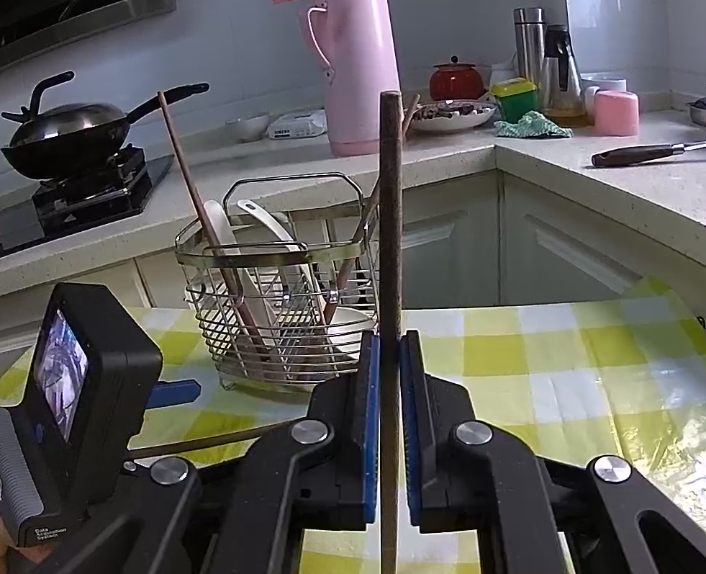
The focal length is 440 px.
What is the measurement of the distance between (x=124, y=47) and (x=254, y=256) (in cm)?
101.2

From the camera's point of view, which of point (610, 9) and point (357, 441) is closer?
point (357, 441)

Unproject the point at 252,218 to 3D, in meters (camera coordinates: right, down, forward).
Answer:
(-0.086, -0.056, 0.366)

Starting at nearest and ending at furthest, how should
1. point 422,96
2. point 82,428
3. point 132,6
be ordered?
point 82,428 < point 132,6 < point 422,96

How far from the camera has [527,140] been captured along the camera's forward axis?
645 millimetres

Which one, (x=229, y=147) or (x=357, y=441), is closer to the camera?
(x=357, y=441)

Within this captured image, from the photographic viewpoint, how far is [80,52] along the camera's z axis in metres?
0.892

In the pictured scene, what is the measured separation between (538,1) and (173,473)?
3.225 feet

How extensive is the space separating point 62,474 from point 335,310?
246mm

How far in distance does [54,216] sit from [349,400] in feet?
2.797

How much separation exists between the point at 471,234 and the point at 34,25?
111.5cm

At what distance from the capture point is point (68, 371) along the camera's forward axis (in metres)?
0.168

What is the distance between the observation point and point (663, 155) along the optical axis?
1.534 feet

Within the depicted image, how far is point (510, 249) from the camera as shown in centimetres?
74.4

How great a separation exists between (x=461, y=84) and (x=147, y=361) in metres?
1.019

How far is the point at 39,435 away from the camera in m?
0.169

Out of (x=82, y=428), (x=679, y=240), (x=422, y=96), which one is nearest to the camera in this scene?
(x=82, y=428)

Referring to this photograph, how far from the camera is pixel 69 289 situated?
0.197 m

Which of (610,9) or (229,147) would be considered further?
(229,147)

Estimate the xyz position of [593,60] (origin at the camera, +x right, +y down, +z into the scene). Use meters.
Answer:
(0.485, -0.451, 0.717)

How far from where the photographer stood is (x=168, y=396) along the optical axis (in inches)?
11.48

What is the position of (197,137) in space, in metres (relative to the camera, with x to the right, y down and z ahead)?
(-0.417, -0.382, 1.076)

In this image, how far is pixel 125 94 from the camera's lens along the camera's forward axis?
985 mm
